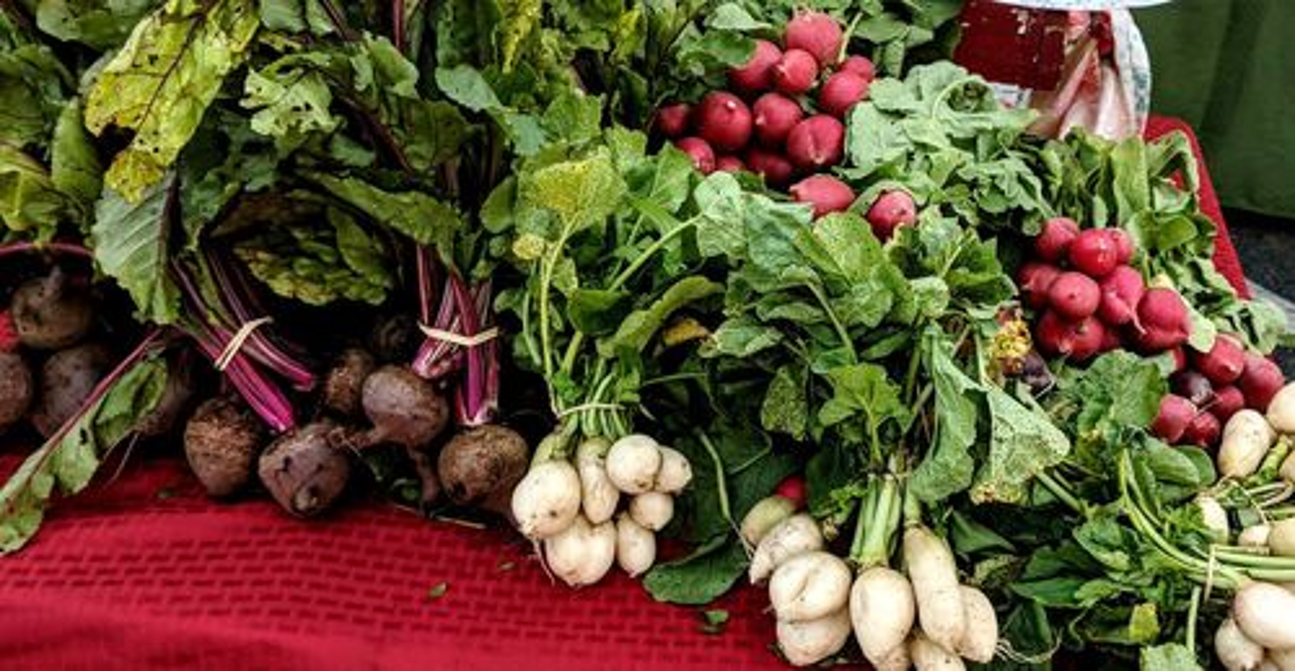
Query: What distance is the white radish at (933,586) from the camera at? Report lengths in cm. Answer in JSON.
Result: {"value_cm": 103.0}
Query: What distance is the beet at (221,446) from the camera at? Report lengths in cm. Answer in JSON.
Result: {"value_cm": 115.6}
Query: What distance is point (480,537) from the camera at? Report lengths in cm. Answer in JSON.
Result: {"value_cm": 115.9}
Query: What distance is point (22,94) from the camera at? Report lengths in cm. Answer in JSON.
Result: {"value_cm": 112.9}
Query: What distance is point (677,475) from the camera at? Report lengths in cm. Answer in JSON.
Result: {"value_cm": 111.6}
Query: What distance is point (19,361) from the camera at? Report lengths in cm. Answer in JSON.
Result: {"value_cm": 119.6}
